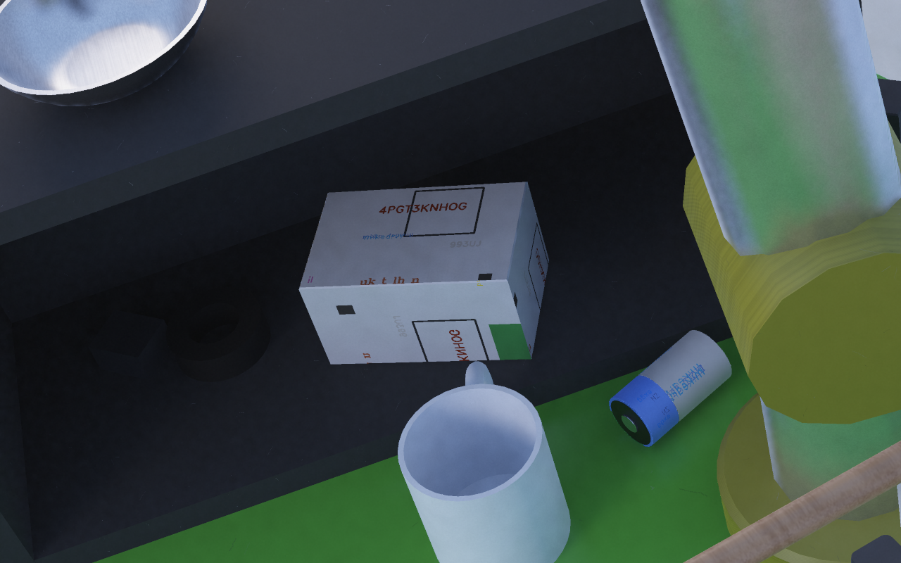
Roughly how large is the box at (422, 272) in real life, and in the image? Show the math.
True span: about 14.2 cm
Endpoints: (303, 276), (547, 269)
Span in pixels = sqrt((547 - 303)^2 + (276 - 269)^2) = 244 px
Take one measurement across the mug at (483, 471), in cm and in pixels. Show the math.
True span: about 7.2 cm
Endpoints: (411, 494), (550, 451)
Span in pixels = sqrt((550 - 411)^2 + (494 - 451)^2) = 145 px
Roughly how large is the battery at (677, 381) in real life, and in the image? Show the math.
True span: about 6.7 cm
Endpoints: (623, 429), (718, 346)
Span in pixels = sqrt((718 - 623)^2 + (429 - 346)^2) = 126 px
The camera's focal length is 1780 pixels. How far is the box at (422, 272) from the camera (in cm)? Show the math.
Distance = focal length * true span / span in pixels = 1780 * 14.2 / 244 = 103.6 cm
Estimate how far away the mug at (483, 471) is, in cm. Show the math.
Distance = focal length * true span / span in pixels = 1780 * 7.2 / 145 = 88.4 cm
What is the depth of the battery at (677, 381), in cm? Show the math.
Distance = focal length * true span / span in pixels = 1780 * 6.7 / 126 = 94.7 cm
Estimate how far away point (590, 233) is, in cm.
105.2
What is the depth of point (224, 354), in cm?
102.7
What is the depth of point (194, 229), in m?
1.103
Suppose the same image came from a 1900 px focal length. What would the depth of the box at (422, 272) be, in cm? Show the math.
Distance = focal length * true span / span in pixels = 1900 * 14.2 / 244 = 110.6 cm
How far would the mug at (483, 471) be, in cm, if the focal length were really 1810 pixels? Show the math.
Distance = focal length * true span / span in pixels = 1810 * 7.2 / 145 = 89.9 cm
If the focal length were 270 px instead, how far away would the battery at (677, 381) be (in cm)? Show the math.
Distance = focal length * true span / span in pixels = 270 * 6.7 / 126 = 14.4 cm
